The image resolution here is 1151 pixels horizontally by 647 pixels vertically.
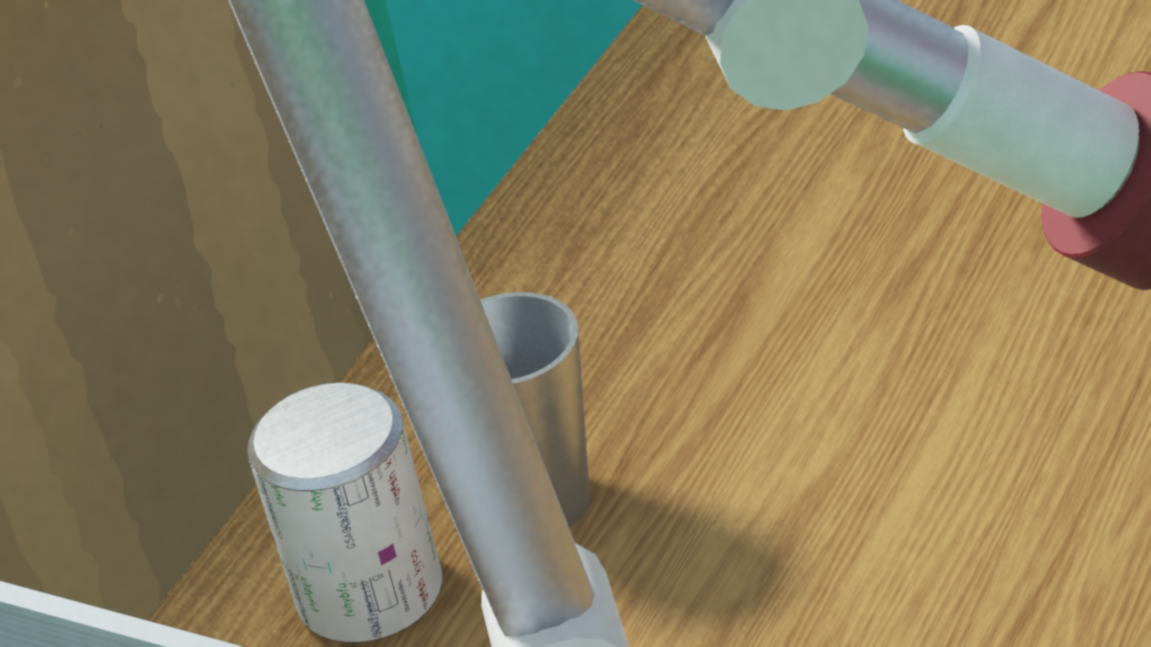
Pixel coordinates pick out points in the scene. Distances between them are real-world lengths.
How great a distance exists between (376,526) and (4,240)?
18.55 inches

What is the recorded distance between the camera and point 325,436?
1.137 metres

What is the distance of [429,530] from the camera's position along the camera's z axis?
3.880 ft

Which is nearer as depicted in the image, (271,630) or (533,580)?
(533,580)

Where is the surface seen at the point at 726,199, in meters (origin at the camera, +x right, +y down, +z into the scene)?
(0.088, -0.073, 1.421)

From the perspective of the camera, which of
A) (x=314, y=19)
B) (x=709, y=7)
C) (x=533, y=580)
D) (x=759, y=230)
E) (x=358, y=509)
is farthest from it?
(x=759, y=230)

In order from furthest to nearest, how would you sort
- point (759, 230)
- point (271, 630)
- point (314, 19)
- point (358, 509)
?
point (759, 230) → point (271, 630) → point (358, 509) → point (314, 19)

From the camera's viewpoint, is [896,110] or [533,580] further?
[533,580]

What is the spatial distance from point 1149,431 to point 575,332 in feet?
0.967

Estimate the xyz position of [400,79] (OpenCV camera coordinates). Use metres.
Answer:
(-0.132, -0.184, 1.835)

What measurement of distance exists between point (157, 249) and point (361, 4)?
891mm

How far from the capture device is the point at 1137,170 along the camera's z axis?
2.897ft

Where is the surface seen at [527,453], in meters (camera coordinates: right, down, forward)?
(-0.018, 0.048, 0.902)

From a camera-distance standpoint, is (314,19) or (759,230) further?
(759,230)

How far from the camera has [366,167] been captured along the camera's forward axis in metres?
0.803

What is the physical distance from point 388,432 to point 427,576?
88 millimetres

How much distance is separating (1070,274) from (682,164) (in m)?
0.254

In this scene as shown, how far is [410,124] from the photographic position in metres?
0.817

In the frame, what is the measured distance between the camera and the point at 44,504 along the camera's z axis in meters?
1.585

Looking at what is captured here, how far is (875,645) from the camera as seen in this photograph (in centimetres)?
113.2

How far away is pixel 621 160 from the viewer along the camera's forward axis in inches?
57.76

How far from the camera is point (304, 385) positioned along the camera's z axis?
184.3cm

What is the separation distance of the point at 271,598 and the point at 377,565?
0.092m
